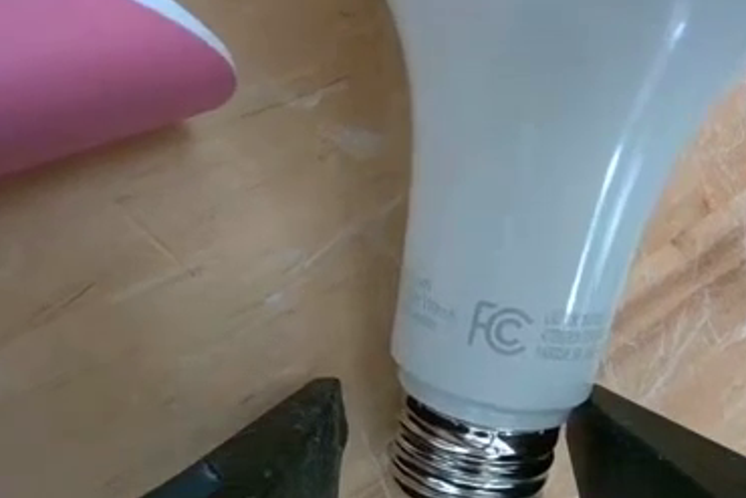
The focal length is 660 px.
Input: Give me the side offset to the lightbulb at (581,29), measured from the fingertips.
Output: 0.6 inches right
